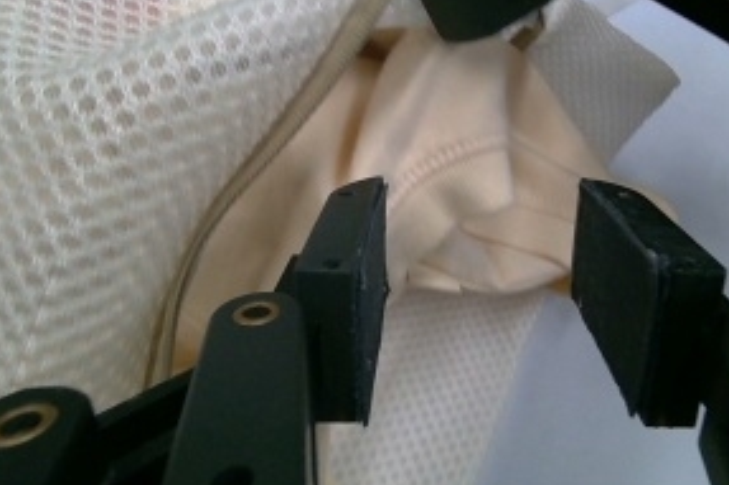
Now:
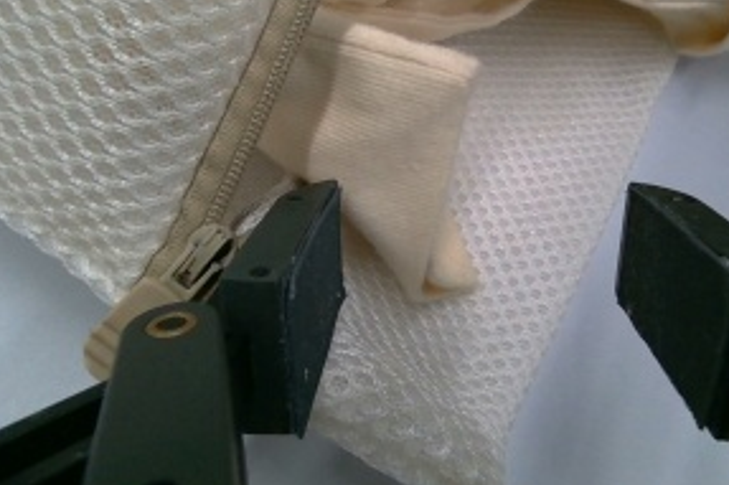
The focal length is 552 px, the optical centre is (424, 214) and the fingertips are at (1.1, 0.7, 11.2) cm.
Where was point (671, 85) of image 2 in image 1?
[542, 317]
